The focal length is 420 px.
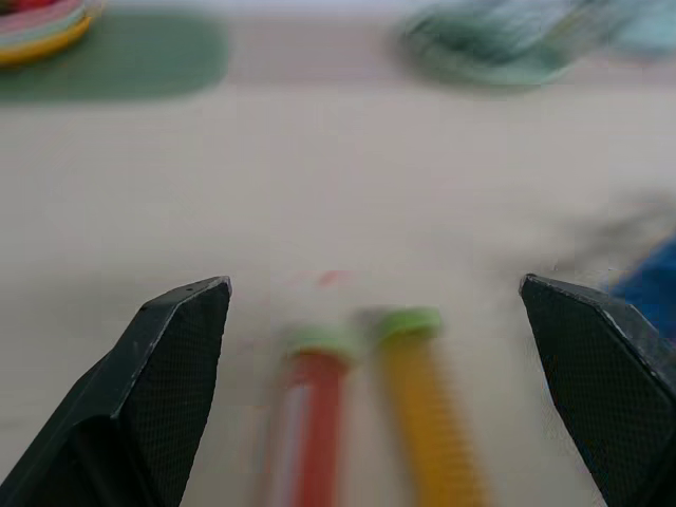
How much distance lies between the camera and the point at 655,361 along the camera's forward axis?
2.43 inches

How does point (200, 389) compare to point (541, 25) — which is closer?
point (200, 389)

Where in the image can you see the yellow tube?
(427, 418)

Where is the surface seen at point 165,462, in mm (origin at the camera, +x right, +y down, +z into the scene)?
(-27, 33, 66)

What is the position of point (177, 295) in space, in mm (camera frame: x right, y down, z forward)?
(-30, 8, 81)

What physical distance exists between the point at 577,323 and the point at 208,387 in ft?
0.24

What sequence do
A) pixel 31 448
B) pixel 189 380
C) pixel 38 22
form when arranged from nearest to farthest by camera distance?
pixel 31 448 < pixel 189 380 < pixel 38 22

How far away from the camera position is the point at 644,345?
0.212 ft

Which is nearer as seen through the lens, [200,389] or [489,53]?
[200,389]

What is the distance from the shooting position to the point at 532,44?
1.396 feet

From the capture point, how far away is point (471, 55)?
0.45m

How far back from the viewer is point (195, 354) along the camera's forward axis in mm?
80

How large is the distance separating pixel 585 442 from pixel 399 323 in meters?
0.14

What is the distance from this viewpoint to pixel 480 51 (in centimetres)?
44.2

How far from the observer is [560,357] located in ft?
0.28

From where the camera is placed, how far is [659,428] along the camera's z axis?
60 millimetres

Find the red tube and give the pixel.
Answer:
(312,423)
